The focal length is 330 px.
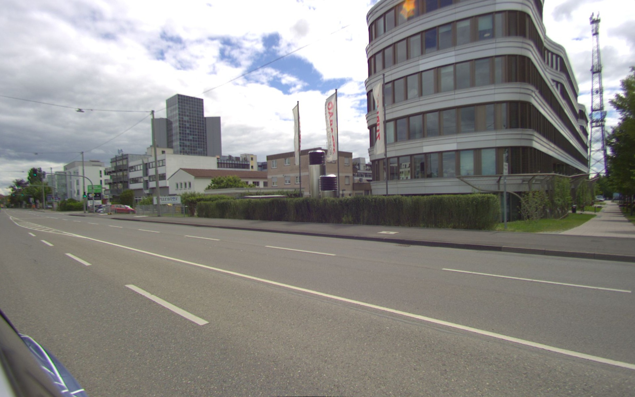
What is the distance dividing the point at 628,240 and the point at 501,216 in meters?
3.89

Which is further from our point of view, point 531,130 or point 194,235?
point 531,130

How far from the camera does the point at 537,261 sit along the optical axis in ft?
24.7

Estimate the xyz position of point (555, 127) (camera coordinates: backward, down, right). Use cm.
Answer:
(-3850, -788, 2839)

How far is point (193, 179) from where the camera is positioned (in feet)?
205

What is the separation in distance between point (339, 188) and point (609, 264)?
1354cm

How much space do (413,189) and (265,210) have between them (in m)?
14.6

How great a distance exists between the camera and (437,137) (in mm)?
28000

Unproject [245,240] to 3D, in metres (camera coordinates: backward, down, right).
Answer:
(-13.09, 1.66, -2.66)

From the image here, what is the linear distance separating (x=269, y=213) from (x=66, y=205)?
69847 mm

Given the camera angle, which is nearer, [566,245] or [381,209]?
[566,245]

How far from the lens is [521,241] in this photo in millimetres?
9754

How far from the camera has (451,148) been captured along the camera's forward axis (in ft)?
90.3

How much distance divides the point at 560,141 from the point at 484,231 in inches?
1549

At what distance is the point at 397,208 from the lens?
1547 cm

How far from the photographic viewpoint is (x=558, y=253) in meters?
8.37

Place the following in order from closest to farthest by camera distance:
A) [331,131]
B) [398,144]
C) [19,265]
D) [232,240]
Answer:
[19,265], [232,240], [331,131], [398,144]

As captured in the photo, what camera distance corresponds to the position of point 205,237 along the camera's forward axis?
14574 millimetres

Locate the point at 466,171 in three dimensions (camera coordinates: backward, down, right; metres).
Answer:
(-27.44, -2.08, 12.80)

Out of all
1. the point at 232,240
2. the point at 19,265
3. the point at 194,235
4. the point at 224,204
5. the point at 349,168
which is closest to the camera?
the point at 19,265

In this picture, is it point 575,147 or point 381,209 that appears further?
point 575,147

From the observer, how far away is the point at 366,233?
1331 centimetres

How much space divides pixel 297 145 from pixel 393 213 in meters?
9.70
